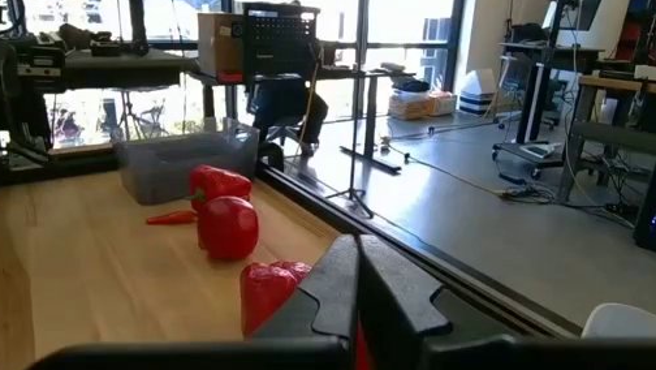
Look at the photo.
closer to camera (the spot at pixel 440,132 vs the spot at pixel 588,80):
spot at pixel 588,80
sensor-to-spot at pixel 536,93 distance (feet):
12.2
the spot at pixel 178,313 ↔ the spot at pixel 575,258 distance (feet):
7.7
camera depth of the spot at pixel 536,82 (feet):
12.2
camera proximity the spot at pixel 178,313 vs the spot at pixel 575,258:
spot at pixel 178,313
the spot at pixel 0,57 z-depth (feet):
1.5
